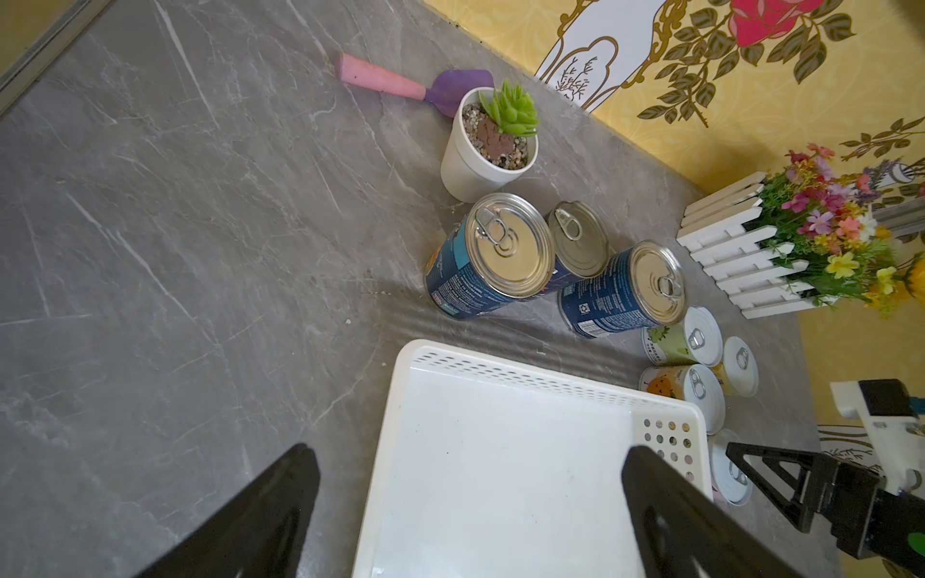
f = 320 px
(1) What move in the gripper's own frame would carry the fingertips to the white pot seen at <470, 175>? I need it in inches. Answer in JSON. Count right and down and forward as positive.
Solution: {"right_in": 0, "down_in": -1, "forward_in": 11}
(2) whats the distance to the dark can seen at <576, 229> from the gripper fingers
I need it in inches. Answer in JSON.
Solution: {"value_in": 10}
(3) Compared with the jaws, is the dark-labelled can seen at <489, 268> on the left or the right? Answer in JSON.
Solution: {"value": "right"}
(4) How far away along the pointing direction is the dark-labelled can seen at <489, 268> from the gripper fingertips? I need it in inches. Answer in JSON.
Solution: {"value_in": 7}
